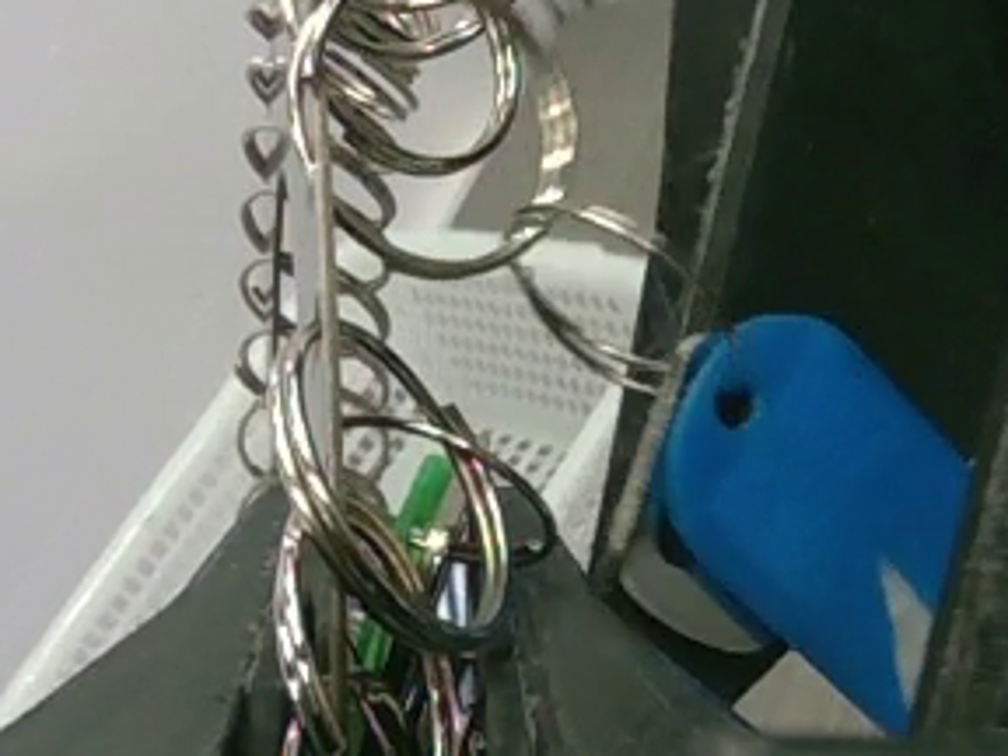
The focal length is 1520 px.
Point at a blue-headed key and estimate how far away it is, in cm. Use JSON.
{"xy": [810, 484], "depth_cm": 11.9}
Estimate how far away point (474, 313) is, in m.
0.718
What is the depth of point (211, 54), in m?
0.875
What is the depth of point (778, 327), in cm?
12.3
